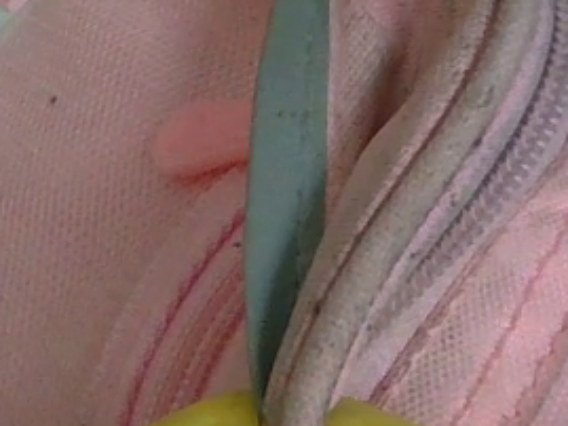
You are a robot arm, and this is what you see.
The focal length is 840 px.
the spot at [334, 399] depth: 3.3 inches
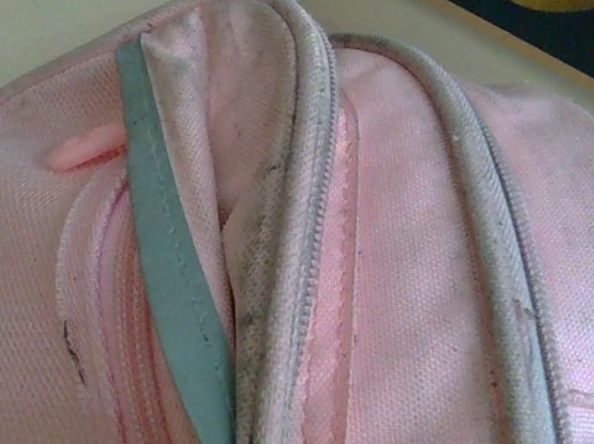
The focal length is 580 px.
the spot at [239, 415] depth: 3.1 inches
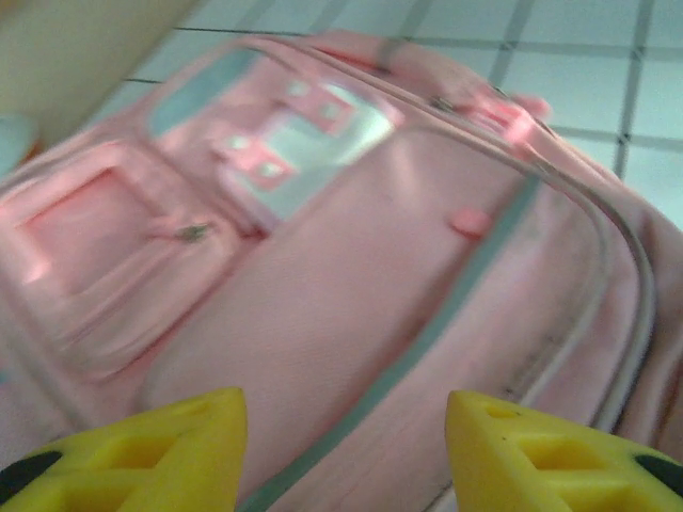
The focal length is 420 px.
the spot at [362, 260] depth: 8.4 inches
